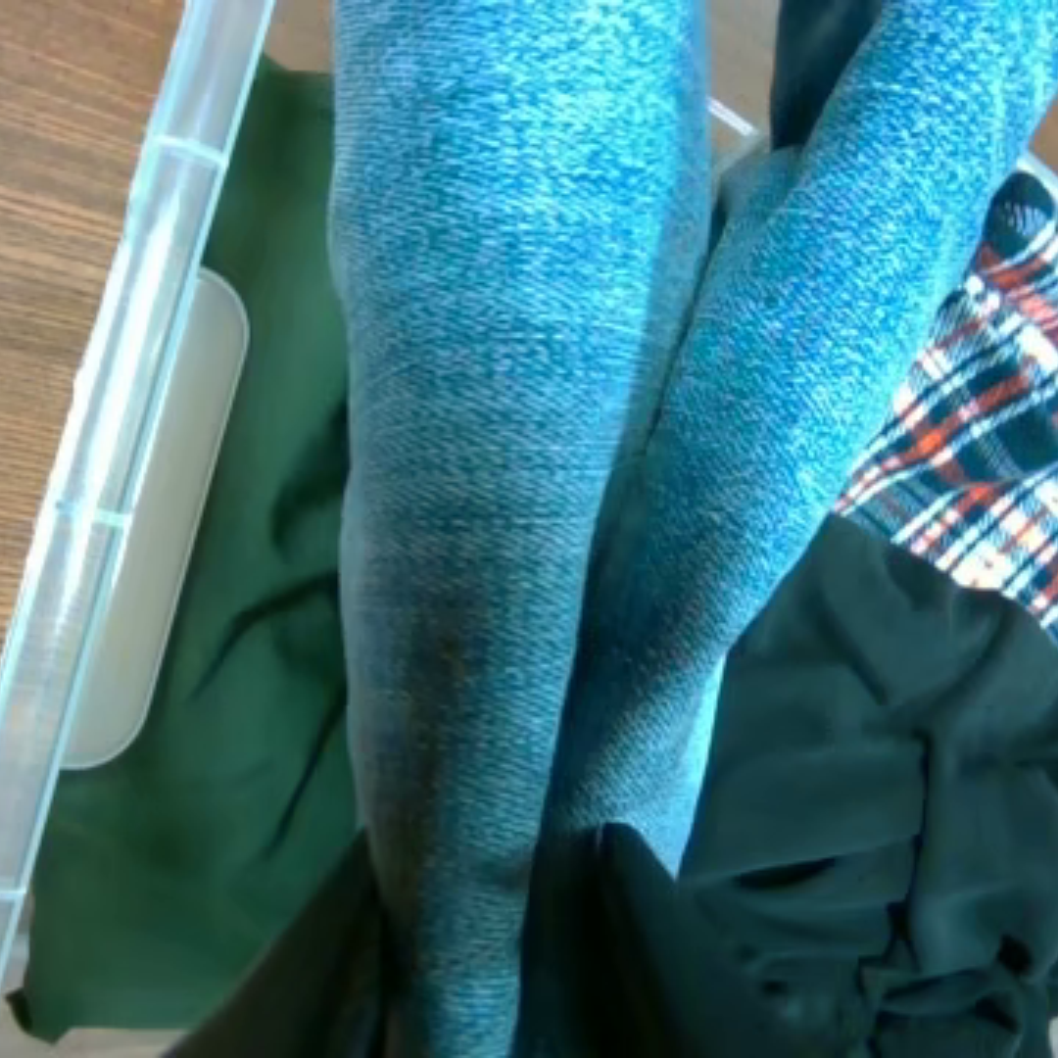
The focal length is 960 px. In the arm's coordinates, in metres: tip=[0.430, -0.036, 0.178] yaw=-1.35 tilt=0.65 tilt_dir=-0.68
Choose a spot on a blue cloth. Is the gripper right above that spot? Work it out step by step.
Blue cloth: at (489, 527)
Where the gripper would land: (498, 869)
Error right in the image ≈ -0.009 m
Error up in the image ≈ 0.035 m
Image right, in the arm's axes = (cos(yaw), sin(yaw)) = (cos(-1.35), sin(-1.35)) = (0.219, -0.976)
Image up, in the arm's axes = (-sin(yaw), cos(yaw)) = (0.976, 0.219)
Move = error right * image right + error up * image up = -0.009 * (0.219, -0.976) + 0.035 * (0.976, 0.219) = (0.032, 0.016) m
Target = tip + move = (0.430, -0.036) + (0.032, 0.016) = (0.462, -0.020) m
Distance to move = sqrt(0.032^2 + 0.016^2) = 0.036 m
Lined up (within 0.02 m)? 0.036 >= 0.02, so no
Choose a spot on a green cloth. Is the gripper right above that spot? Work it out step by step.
Green cloth: at (195, 839)
Where the gripper would land: (498, 869)
Error right in the image ≈ -0.001 m
Error up in the image ≈ -0.043 m, ignoring height (the point only appears above the landing spot because of the viewpoint)
Image right, in the arm's axes = (cos(yaw), sin(yaw)) = (cos(-1.35), sin(-1.35)) = (0.219, -0.976)
Image up, in the arm's axes = (-sin(yaw), cos(yaw)) = (0.976, 0.219)
Move = error right * image right + error up * image up = -0.001 * (0.219, -0.976) + (-0.043) * (0.976, 0.219) = (-0.042, -0.008) m
Target = tip + move = (0.430, -0.036) + (-0.042, -0.008) = (0.388, -0.044) m
Distance to move = sqrt((-0.042)^2 + (-0.008)^2) = 0.043 m
Lined up (within 0.02 m)? 0.043 >= 0.02, so no
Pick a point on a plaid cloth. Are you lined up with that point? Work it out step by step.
Plaid cloth: at (1038, 474)
Where the gripper would land: (498, 869)
Error right in the image ≈ 0.199 m
Error up in the image ≈ 0.039 m
Image right, in the arm's axes = (cos(yaw), sin(yaw)) = (cos(-1.35), sin(-1.35)) = (0.219, -0.976)
Image up, in the arm's axes = (-sin(yaw), cos(yaw)) = (0.976, 0.219)
Move = error right * image right + error up * image up = 0.199 * (0.219, -0.976) + 0.039 * (0.976, 0.219) = (0.082, -0.186) m
Target = tip + move = (0.430, -0.036) + (0.082, -0.186) = (0.512, -0.222) m
Distance to move = sqrt(0.082^2 + (-0.186)^2) = 0.203 m
Lined up (within 0.02 m)? 0.203 >= 0.02, so no
